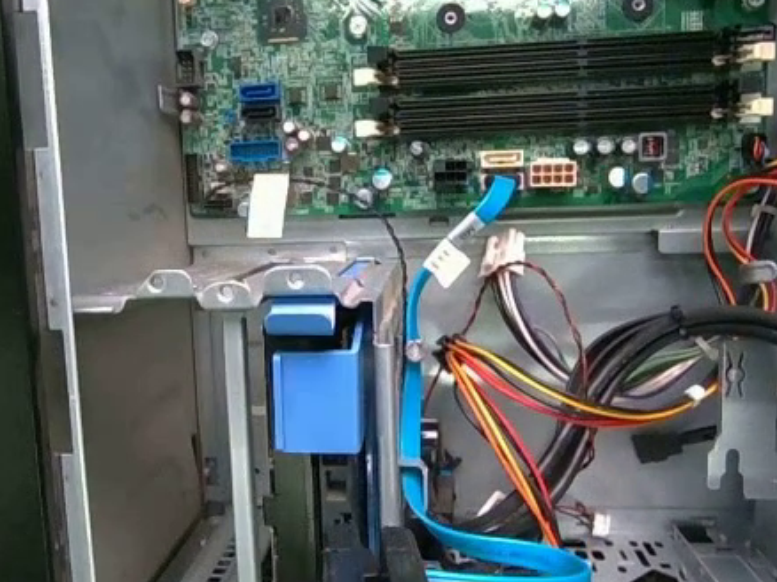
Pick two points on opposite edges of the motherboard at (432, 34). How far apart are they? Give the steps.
Physical size ≈ 24.7 cm
Edge pixels: (178, 34), (770, 34)
Apparent size = 770 - 178 = 592 px
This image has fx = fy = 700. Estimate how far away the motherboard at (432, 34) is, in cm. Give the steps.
Depth = focal length * physical size / apparent size = 700 * 24.7 / 592 = 29.2 cm
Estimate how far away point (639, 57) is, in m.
0.287
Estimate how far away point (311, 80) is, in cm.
31.3
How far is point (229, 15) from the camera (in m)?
0.315
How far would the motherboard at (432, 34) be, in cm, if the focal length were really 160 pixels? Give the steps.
Depth = focal length * physical size / apparent size = 160 * 24.7 / 592 = 6.7 cm
